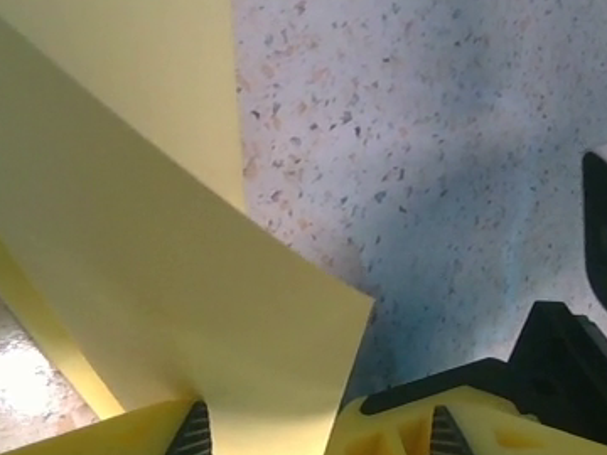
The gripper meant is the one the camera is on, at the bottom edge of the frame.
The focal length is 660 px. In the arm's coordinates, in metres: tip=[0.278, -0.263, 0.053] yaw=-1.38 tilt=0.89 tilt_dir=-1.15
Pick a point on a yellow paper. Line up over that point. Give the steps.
Yellow paper: at (247, 336)
Where the gripper would land: (240, 390)
Error right in the picture ≈ 0.003 m
Error up in the picture ≈ 0.009 m
Picture right, in the arm's axes = (cos(yaw), sin(yaw)) = (cos(-1.38), sin(-1.38)) = (0.190, -0.982)
Picture up, in the arm's axes = (-sin(yaw), cos(yaw)) = (0.982, 0.190)
Move = error right · picture right + error up · picture up = 0.003 · (0.190, -0.982) + 0.009 · (0.982, 0.190) = (0.009, -0.001) m
Goal = tip + move = (0.278, -0.263) + (0.009, -0.001) = (0.287, -0.264) m
Distance to move = √(0.009² + (-0.001)²) = 0.009 m
Lined up before moving (within 0.02 m)? 0.009 < 0.02, so yes
